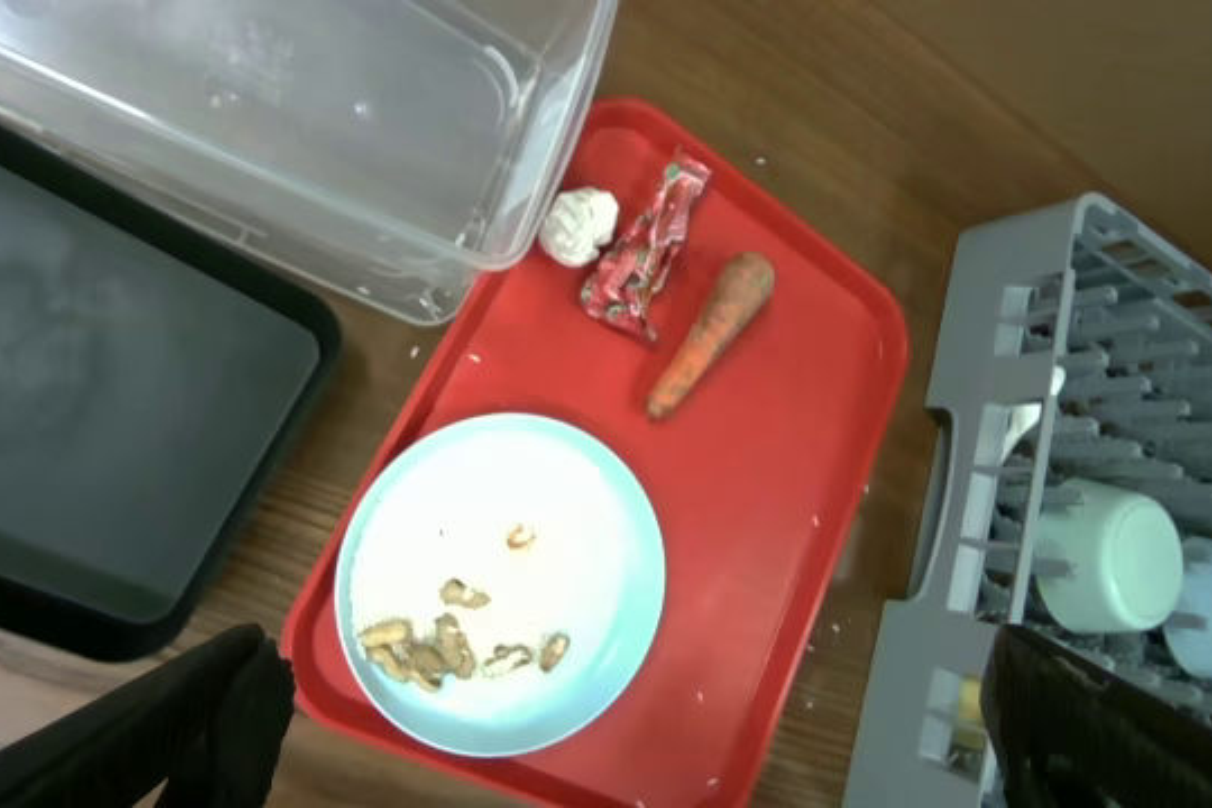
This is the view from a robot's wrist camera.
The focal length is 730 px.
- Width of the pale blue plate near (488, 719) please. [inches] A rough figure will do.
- About 7 in
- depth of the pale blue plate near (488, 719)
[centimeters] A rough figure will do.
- About 40 cm
